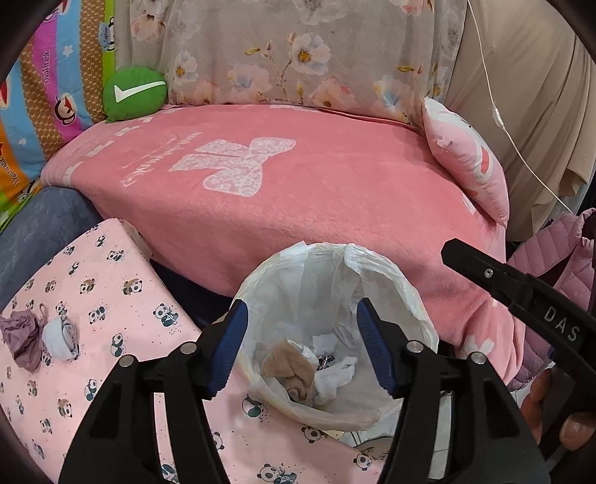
From the viewpoint, the pink pillow at x=469, y=163 is farther than the surface at x=446, y=282 by approximately 128 millimeters.
Taking depth into account, the white plastic bag at x=386, y=282 and the tan crumpled paper at x=290, y=369 are 224 millimeters apart.
By my estimate, the tan crumpled paper at x=290, y=369 is 361 millimeters from the camera.
Ranking the green check-mark cushion at x=133, y=93 and the pink blanket bed at x=298, y=186 by depth, the farther comes out as the green check-mark cushion.
The distance from the camera to the white plastic bag at x=386, y=282 is 306 millimeters.
Relative to the camera, the surface at x=226, y=159 sits at a depth of 436 millimeters.
Out of the surface at x=164, y=163 and the surface at x=313, y=207, the one further from the camera is the surface at x=164, y=163.
